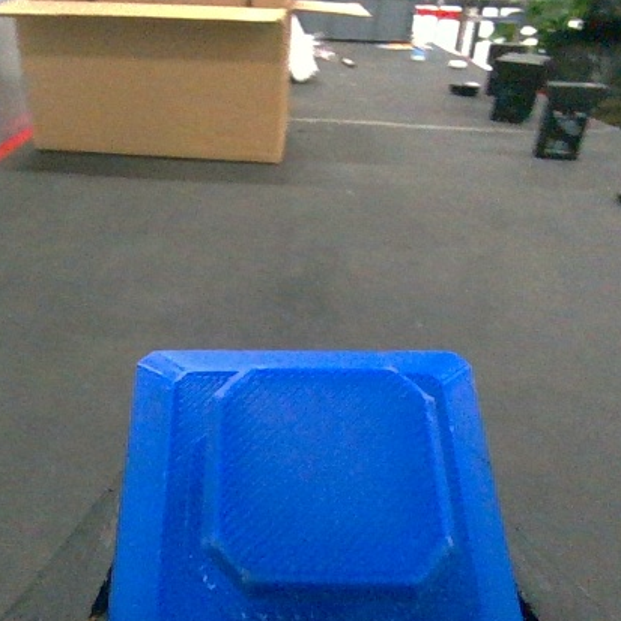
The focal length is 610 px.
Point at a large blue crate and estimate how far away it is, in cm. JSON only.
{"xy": [313, 546], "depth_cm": 6.4}
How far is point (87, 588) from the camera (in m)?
0.07
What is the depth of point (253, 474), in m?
0.07
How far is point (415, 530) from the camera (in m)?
0.07
